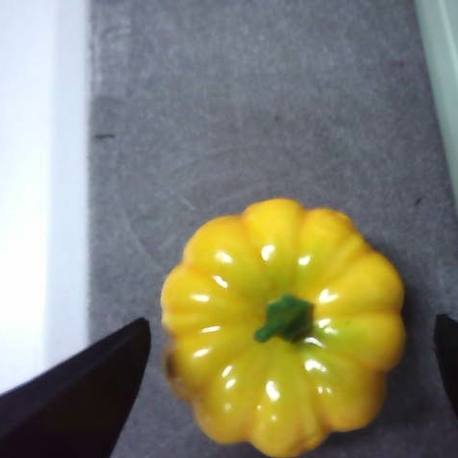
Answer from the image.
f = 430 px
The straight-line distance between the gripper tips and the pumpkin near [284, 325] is 7 millimetres.
